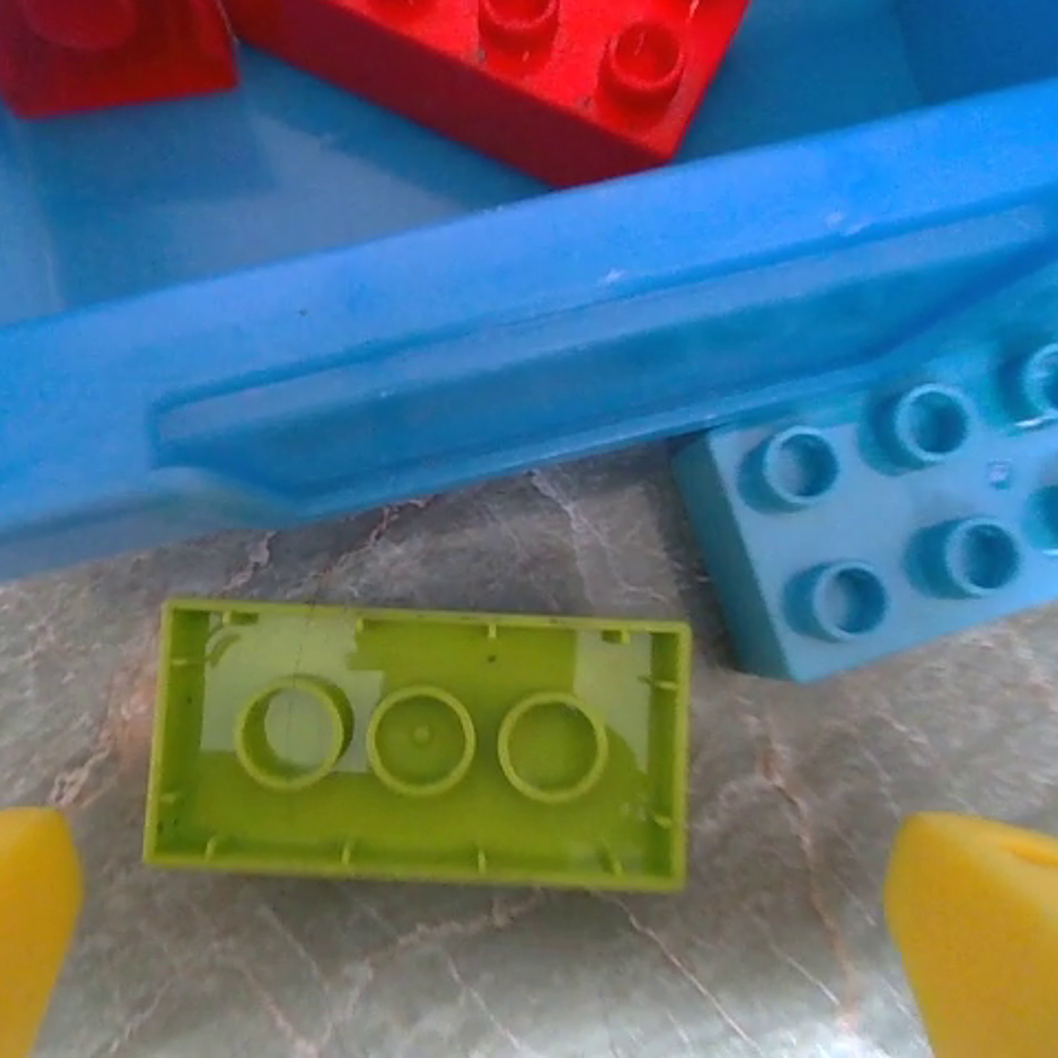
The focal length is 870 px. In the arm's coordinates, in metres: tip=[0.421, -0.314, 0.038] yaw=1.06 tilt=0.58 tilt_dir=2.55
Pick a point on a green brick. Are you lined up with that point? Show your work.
Green brick: at (338, 739)
Going straight down, the gripper lands at: (474, 830)
Offset right in the image ≈ -0.016 m
Offset up in the image ≈ 0.012 m
Image right, in the arm's axes = (cos(yaw), sin(yaw)) = (cos(1.06), sin(1.06)) = (0.489, 0.872)
Image up, in the arm's axes = (-sin(yaw), cos(yaw)) = (-0.872, 0.489)
Move = offset right × image right + offset up × image up = -0.016 × (0.489, 0.872) + 0.012 × (-0.872, 0.489) = (-0.018, -0.008) m
Target = tip + move = (0.421, -0.314) + (-0.018, -0.008) = (0.403, -0.322) m
Distance to move = √((-0.018)² + (-0.008)²) = 0.01970 m
Lined up (within 0.02 m)? 0.01970 < 0.02, so yes
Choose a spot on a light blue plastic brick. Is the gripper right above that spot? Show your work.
Light blue plastic brick: at (966, 490)
Going straight down, the gripper lands at: (474, 830)
Offset right in the image ≈ 0.058 m
Offset up in the image ≈ 0.039 m
Image right, in the arm's axes = (cos(yaw), sin(yaw)) = (cos(1.06), sin(1.06)) = (0.489, 0.872)
Image up, in the arm's axes = (-sin(yaw), cos(yaw)) = (-0.872, 0.489)
Move = offset right × image right + offset up × image up = 0.058 × (0.489, 0.872) + 0.039 × (-0.872, 0.489) = (-0.006, 0.070) m
Target = tip + move = (0.421, -0.314) + (-0.006, 0.070) = (0.415, -0.244) m
Distance to move = √((-0.006)² + 0.070²) = 0.070 m
Lined up (within 0.02 m)? 0.070 ≥ 0.02, so no
